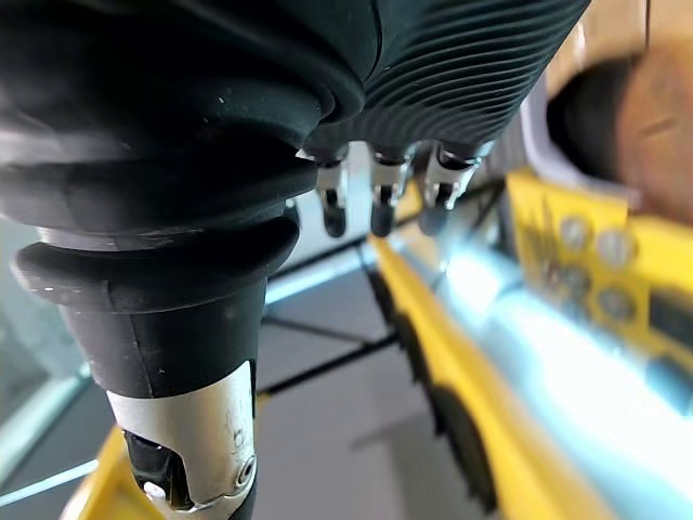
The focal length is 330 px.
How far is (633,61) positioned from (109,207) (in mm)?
374

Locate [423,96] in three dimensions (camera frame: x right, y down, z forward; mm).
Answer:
(27, -56, 104)

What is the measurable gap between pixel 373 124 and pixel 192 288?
87 millimetres

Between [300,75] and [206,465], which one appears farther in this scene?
[206,465]

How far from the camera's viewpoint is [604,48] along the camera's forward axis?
0.889 feet

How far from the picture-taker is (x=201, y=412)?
8.8 cm

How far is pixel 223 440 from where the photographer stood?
3.73 inches

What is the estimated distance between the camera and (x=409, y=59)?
3.35 inches

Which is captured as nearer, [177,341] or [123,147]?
[123,147]

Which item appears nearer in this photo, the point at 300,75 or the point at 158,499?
the point at 300,75

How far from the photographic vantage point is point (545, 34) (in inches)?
3.26

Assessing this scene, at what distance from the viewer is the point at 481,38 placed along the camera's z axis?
8.1 cm

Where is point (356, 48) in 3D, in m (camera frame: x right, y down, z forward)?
(0.004, -0.045, 0.065)

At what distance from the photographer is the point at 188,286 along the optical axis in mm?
62

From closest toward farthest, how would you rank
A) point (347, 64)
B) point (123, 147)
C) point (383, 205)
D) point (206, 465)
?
point (123, 147), point (347, 64), point (206, 465), point (383, 205)

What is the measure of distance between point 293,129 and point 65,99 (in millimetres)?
37

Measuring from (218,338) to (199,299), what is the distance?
1.8 centimetres

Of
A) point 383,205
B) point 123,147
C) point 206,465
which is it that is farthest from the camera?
point 383,205

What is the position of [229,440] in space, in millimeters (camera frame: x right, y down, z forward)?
(-32, 49, 96)

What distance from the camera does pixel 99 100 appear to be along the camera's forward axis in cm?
4.2

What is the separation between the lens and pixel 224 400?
91 mm

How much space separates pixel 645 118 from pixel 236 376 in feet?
1.229
